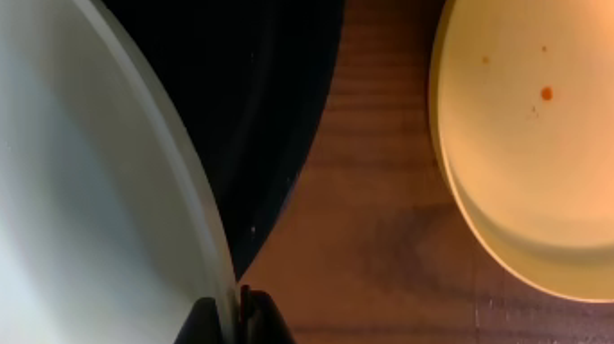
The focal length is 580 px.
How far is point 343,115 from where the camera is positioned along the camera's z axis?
0.22 meters

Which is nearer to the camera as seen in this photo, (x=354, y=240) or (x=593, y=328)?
(x=354, y=240)

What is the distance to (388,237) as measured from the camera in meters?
0.24

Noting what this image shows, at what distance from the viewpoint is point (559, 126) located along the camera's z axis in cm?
25.8

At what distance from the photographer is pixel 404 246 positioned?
247mm

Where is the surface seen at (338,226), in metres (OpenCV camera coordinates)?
(0.011, 0.021, 0.234)

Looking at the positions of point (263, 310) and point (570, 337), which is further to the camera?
point (570, 337)

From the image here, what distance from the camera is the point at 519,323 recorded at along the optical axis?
0.28 meters

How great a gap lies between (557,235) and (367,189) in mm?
92

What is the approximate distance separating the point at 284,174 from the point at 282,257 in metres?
0.04

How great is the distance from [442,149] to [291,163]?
5.9 cm

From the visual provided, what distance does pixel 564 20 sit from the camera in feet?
0.81

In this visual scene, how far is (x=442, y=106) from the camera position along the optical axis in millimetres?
234

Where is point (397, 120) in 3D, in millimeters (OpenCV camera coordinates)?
(34, -20, 232)

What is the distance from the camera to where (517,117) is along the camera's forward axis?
0.25m

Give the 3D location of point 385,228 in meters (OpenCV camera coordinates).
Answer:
(0.030, 0.022, 0.242)

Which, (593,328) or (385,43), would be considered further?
(593,328)

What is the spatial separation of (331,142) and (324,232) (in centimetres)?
3.6

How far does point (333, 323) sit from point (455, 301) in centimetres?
5.5

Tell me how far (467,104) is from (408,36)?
0.04 meters

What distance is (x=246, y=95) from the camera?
20.5 cm

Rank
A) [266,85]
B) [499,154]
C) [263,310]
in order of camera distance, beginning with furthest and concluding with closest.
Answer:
[499,154] > [266,85] > [263,310]

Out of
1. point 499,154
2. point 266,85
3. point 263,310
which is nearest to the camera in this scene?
point 263,310
